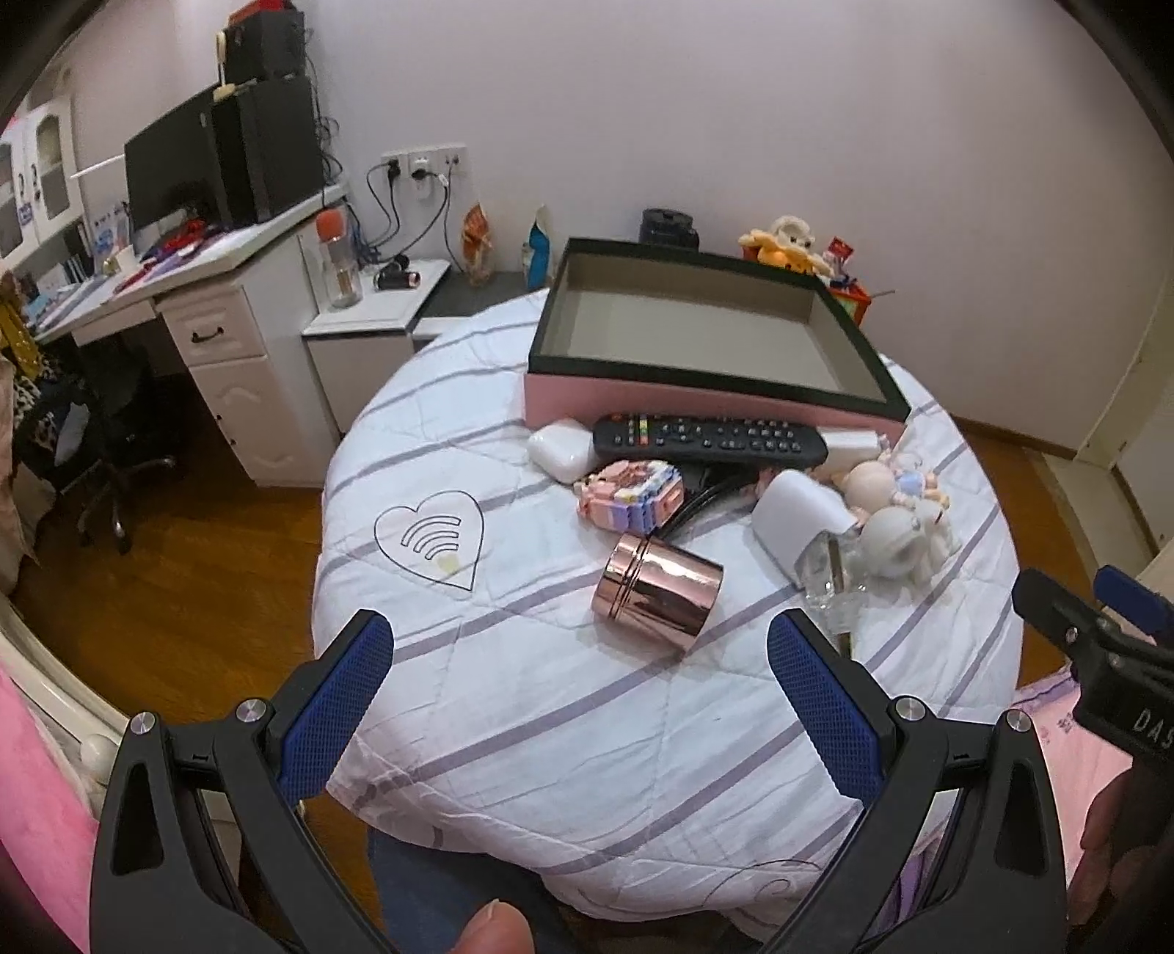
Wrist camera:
Does the width of the rose-gold tin at x=657, y=591 fall short of 3 centimetres? Yes or no? Answer: No.
In the image, to move the rose-gold tin at x=657, y=591 to the black remote, is the direction down or up? Answer: up
If the rose-gold tin at x=657, y=591 marks the destination, how far should the pink brick toy at x=631, y=495 travel left/right, up/down and forward/back as the camera sees it? In centimeters, please. Positive means left and down and forward. Answer: -0.7, +4.1, -3.7
